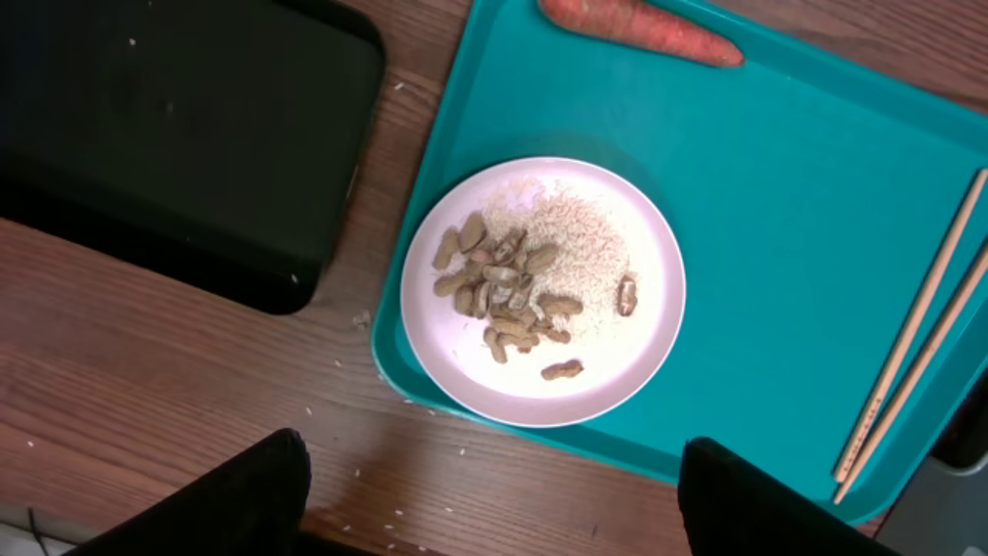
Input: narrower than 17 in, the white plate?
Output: Yes
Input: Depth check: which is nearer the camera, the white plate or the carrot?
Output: carrot
